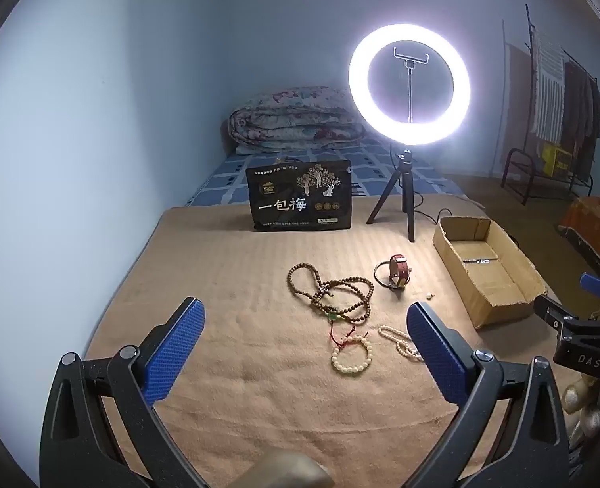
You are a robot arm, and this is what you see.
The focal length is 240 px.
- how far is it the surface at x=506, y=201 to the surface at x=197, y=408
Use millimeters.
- approximately 2058 mm
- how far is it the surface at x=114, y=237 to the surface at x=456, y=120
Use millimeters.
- approximately 783 mm
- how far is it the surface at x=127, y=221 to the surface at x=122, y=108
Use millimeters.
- approximately 279 mm
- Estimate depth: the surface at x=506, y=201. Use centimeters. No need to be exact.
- approximately 132 cm
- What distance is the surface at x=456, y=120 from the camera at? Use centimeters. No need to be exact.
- approximately 39 cm
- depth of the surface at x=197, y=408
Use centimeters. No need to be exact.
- approximately 25 cm
